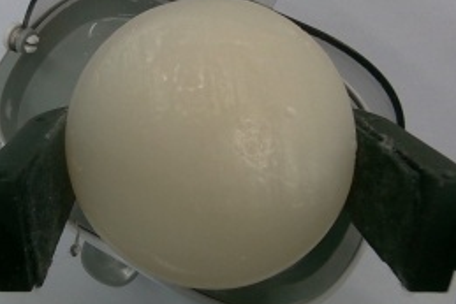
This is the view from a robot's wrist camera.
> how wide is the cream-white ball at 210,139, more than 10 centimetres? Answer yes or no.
No
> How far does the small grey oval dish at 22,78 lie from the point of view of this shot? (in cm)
Approx. 13.4 centimetres
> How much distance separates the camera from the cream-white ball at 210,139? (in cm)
Approx. 7.5 centimetres
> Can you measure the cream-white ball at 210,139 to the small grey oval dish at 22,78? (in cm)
Approx. 8.6 centimetres
